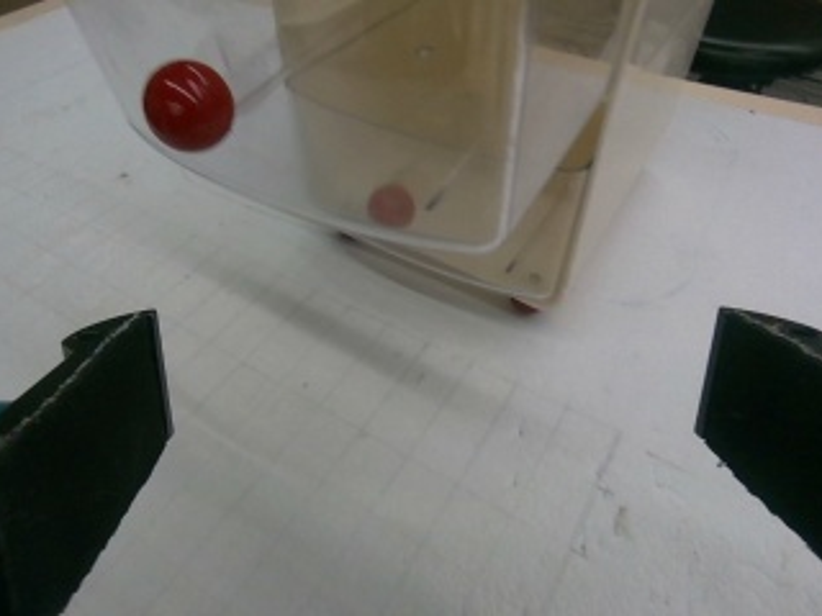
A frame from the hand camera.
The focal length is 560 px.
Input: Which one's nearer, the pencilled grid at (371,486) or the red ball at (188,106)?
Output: the red ball
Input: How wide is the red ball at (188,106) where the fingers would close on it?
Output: 0.016 metres
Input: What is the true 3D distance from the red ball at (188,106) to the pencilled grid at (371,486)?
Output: 0.131 metres
